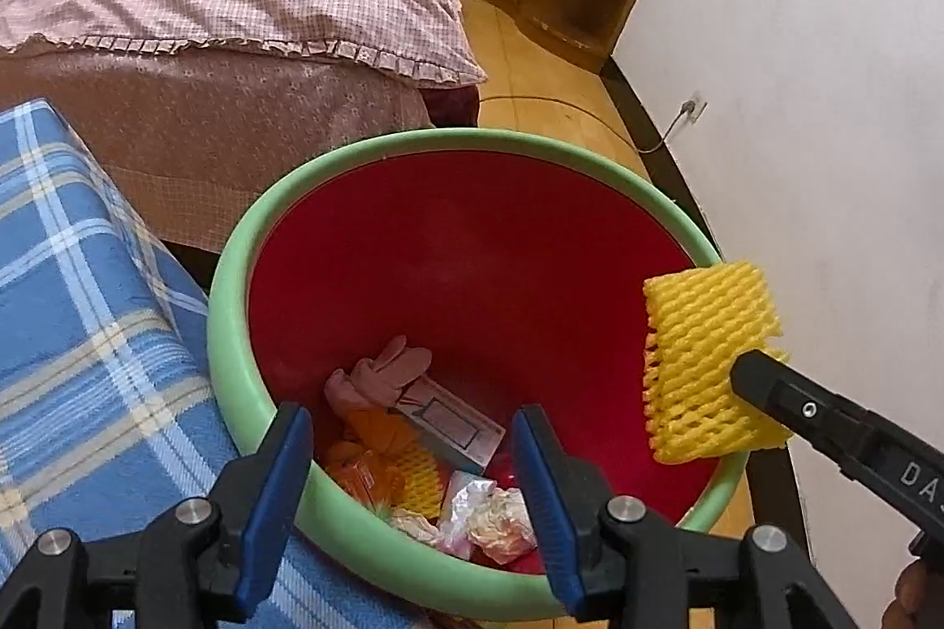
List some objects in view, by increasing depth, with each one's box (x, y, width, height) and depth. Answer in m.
- green and red bucket: [209, 129, 535, 493]; 0.326 m
- orange plastic wrapper: [318, 442, 87, 74]; 0.356 m
- pink glove: [325, 336, 107, 83]; 0.385 m
- small white box: [394, 376, 111, 98]; 0.393 m

